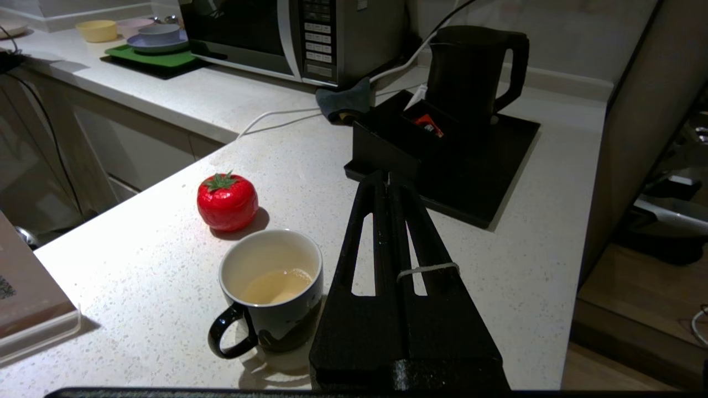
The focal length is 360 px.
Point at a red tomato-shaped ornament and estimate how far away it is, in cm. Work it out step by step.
Location: (228, 201)
Opposite edges: (197, 204), (257, 201)
Size in the image = √((257 - 197)² + (204 - 201)²) = 60 px
True size ≈ 7.4 cm
Distance = focal length · true size / size in the image = 360 · 7.4 / 60 = 44.4 cm
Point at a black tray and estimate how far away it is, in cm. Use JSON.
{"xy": [497, 160], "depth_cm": 62.8}
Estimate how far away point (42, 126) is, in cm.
126.6
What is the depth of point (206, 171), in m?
0.597
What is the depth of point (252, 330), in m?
0.323
